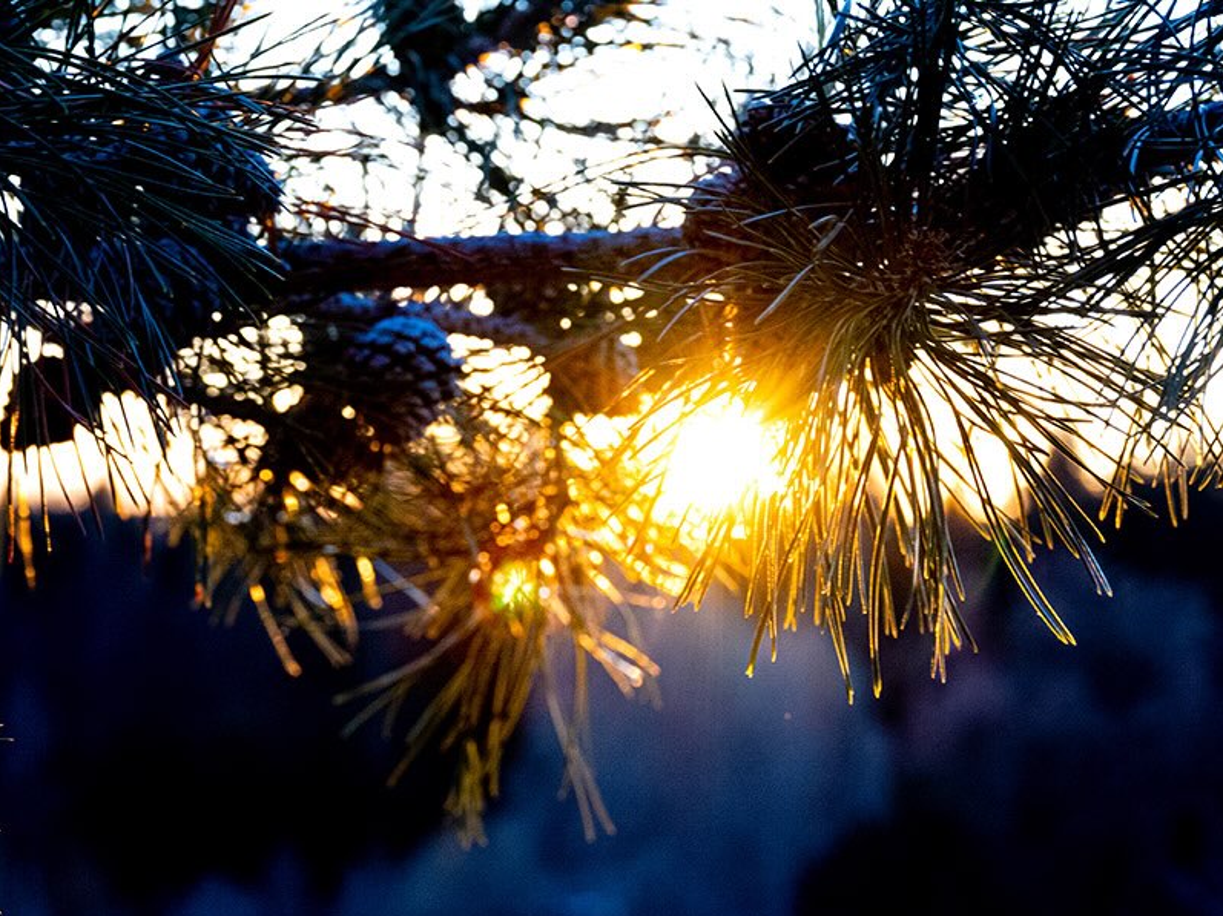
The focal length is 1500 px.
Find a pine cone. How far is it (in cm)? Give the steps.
Position in the image: (393, 376)
Endpoints: (324, 385), (459, 369)
Size in the image = √((459 - 324)² + (385 - 369)²) = 136 px
Real size ≈ 5.5 cm
Distance from the camera = focal length · real size / size in the image = 1500 · 5.5 / 136 = 60.7 cm
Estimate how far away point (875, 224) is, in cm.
41.2
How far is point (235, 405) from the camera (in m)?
0.62
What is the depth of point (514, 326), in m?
0.63
